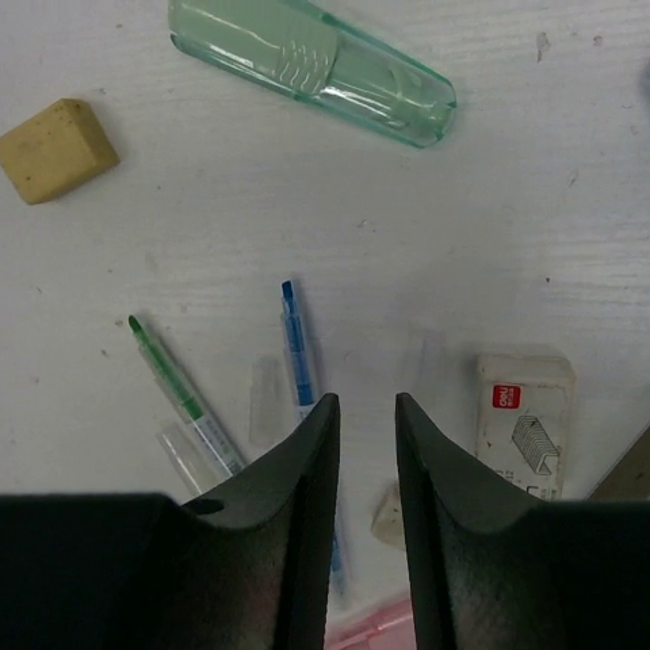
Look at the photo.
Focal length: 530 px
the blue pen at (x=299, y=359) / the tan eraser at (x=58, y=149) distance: 4 inches
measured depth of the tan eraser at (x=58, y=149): 7 inches
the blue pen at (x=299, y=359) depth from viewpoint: 7 inches
